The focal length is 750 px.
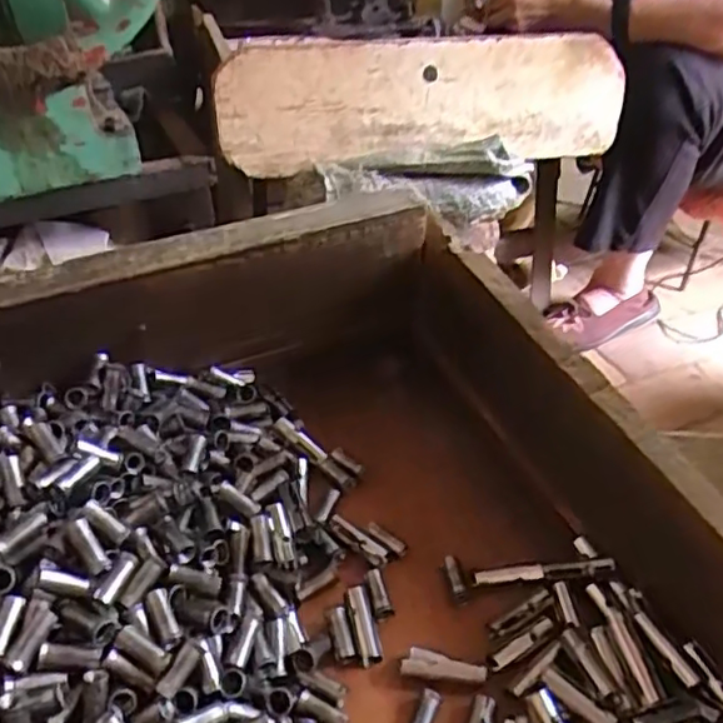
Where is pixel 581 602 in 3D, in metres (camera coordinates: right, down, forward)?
(0.113, 0.124, 0.385)

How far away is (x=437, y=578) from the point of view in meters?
0.397

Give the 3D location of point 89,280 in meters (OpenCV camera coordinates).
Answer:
(-0.144, -0.043, 0.396)

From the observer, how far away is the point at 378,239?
0.475 meters

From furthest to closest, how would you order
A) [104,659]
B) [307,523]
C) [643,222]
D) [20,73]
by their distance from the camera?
[643,222] → [20,73] → [307,523] → [104,659]

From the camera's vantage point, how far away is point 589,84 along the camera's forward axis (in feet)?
3.363

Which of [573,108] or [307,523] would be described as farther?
[573,108]

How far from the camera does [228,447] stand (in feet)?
1.380

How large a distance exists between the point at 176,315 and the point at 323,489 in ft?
0.436

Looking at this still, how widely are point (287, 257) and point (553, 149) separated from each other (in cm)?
74.8

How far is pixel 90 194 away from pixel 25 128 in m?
0.120

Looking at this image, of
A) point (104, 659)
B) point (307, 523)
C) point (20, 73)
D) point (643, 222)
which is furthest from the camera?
point (643, 222)

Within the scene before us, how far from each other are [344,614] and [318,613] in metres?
0.014

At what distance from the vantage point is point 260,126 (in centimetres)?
95.7

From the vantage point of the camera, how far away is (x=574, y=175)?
1.830 meters

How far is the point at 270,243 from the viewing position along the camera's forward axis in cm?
43.8

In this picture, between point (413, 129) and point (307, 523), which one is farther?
point (413, 129)

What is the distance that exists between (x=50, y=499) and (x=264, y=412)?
14.4 cm

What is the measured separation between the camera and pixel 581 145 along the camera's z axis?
108.0 cm

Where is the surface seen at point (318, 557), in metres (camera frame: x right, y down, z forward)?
(-0.023, 0.103, 0.393)

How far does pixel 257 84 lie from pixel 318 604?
740mm

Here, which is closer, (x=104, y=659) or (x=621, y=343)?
(x=104, y=659)

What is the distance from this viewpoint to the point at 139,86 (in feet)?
3.492
